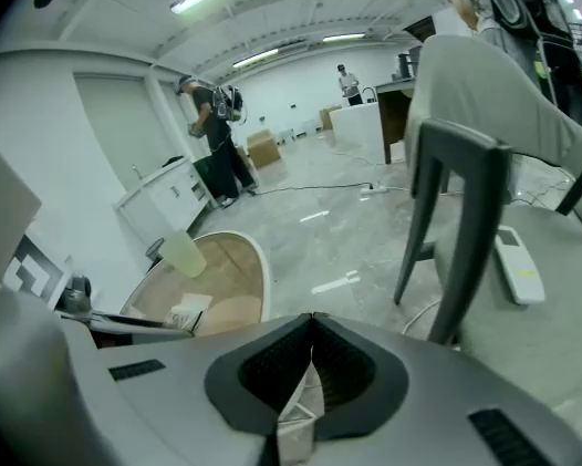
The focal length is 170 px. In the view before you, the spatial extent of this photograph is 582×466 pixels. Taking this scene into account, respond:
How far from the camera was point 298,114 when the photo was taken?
193.74 inches

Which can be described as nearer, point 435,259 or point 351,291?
point 435,259

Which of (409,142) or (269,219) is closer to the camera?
(409,142)

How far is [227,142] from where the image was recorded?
1.91 meters

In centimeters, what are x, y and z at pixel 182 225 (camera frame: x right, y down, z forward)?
(-112.1, -7.9, 159.8)

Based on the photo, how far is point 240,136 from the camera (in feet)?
16.80

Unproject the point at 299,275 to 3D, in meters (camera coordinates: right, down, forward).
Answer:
(0.041, 0.220, 0.859)

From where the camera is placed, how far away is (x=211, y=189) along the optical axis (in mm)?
2239

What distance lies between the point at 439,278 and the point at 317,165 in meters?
2.20

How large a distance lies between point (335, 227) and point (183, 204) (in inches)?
64.10

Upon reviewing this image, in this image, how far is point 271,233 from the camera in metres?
1.27

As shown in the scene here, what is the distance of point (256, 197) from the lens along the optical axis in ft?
6.64

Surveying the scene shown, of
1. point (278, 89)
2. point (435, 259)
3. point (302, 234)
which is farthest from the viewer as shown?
point (278, 89)

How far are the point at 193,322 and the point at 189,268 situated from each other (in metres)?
0.26

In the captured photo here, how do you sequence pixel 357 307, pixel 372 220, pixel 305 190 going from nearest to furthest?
pixel 357 307
pixel 372 220
pixel 305 190

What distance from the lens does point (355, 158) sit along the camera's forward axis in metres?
1.86

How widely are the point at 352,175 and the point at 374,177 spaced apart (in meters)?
0.24

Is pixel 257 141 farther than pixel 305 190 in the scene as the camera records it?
Yes

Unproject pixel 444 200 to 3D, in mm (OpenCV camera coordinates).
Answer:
(986, -214, 814)

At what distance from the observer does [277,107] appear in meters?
4.78

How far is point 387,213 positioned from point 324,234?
42.8 centimetres

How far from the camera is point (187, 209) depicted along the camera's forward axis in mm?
1745

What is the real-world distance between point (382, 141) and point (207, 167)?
99.62 inches
